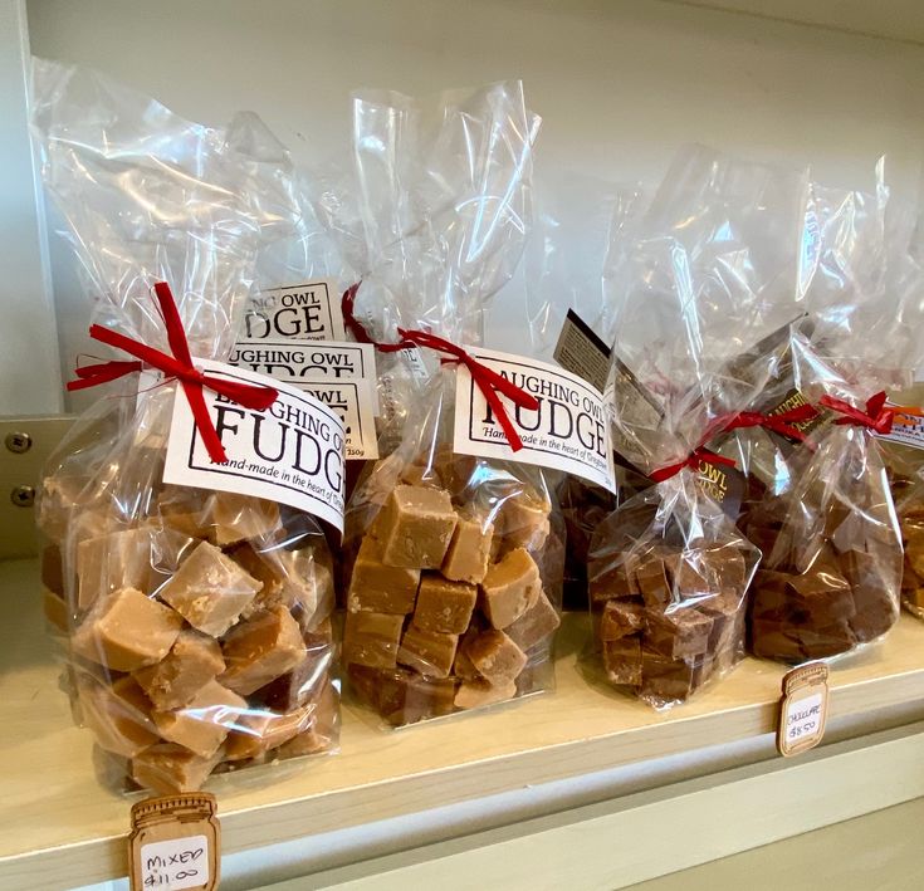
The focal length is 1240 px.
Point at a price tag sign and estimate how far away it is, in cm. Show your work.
Location: (802, 709)
Edge pixels: (793, 754), (814, 662)
Apparent span = sqrt((814 - 793)**2 + (754 - 662)**2) = 94 px
Physical span ~ 3.6 cm
Distance from the camera = focal length * physical span / apparent span = 1240 * 3.6 / 94 = 47.5 cm
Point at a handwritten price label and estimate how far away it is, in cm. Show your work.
Location: (175, 863)
Edge pixels: (141, 870), (208, 857)
Apparent span = sqrt((208 - 141)**2 + (870 - 857)**2) = 68 px
Physical span ~ 2.1 cm
Distance from the camera = focal length * physical span / apparent span = 1240 * 2.1 / 68 = 38.3 cm
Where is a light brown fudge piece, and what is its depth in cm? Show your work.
Location: (126, 631)
Edge pixels: (71, 640), (181, 622)
Apparent span = sqrt((181 - 71)**2 + (640 - 622)**2) = 111 px
Physical span ~ 3.4 cm
Distance from the camera = focal length * physical span / apparent span = 1240 * 3.4 / 111 = 38.0 cm
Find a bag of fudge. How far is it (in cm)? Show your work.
Location: (179, 459)
Edge pixels: (128, 92), (219, 770)
Apparent span = sqrt((219 - 128)**2 + (770 - 92)**2) = 684 px
Physical span ~ 22.6 cm
Distance from the camera = focal length * physical span / apparent span = 1240 * 22.6 / 684 = 41.0 cm
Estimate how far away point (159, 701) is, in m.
0.380
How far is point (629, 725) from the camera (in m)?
0.444
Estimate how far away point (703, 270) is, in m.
0.521
